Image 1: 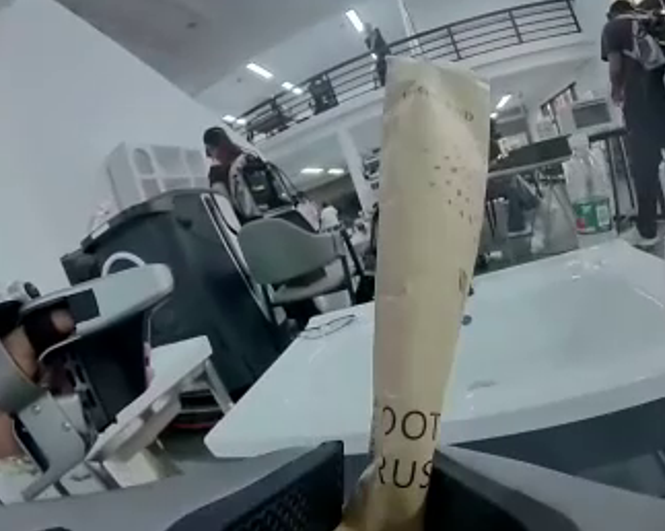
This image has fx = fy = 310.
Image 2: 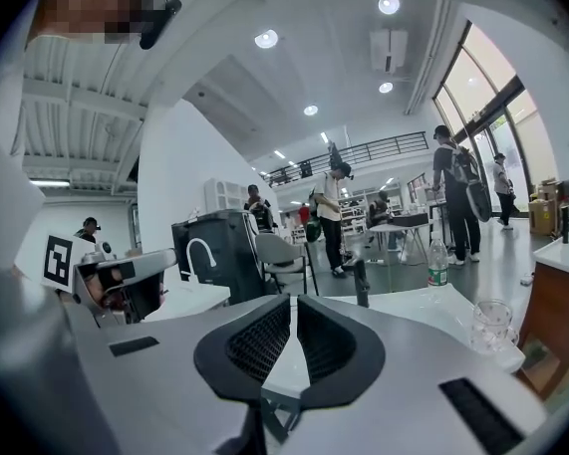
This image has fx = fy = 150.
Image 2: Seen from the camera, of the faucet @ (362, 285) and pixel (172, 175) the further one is pixel (172, 175).
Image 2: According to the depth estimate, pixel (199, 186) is 2.43 meters from the camera.
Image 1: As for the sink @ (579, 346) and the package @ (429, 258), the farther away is the sink.
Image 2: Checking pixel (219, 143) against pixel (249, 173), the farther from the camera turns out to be pixel (249, 173).
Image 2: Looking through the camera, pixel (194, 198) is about 2.32 meters away.
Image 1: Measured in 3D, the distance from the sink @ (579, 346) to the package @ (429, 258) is 0.32 meters.
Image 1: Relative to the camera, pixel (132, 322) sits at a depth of 0.22 meters.
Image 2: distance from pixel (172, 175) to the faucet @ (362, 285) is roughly 2.70 meters
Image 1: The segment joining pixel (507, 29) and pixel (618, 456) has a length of 6.59 meters.
